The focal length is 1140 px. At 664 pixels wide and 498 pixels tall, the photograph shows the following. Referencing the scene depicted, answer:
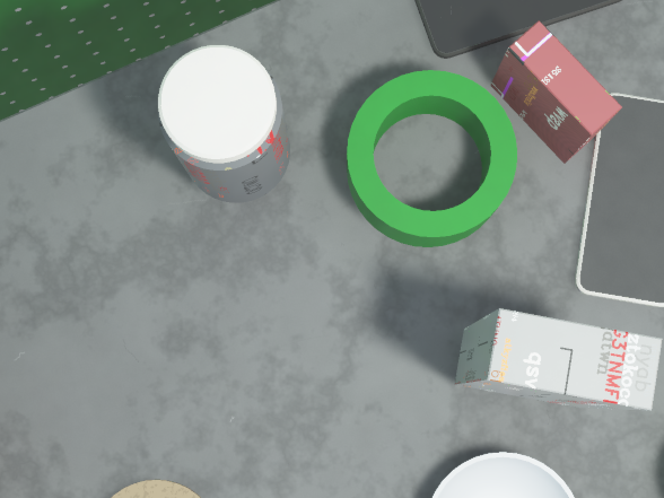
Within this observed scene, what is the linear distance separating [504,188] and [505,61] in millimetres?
81

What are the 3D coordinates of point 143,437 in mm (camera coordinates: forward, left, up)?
(758, 125, -125)

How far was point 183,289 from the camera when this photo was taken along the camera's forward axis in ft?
2.53

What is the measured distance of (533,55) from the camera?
701 millimetres

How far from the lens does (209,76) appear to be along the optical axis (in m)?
0.65

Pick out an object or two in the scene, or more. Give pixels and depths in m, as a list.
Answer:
- box (559, 361): 0.590 m
- jar (225, 122): 0.647 m

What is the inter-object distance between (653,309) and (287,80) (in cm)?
29.5

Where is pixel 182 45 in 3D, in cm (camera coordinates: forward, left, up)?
(79.4, 10.4, 14.1)

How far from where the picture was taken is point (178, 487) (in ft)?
2.46

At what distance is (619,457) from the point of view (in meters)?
0.75

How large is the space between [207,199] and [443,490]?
25.0 centimetres

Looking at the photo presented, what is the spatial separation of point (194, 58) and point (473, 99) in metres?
0.19

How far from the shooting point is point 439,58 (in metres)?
0.79

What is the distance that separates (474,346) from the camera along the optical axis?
679 mm

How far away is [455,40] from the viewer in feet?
2.57
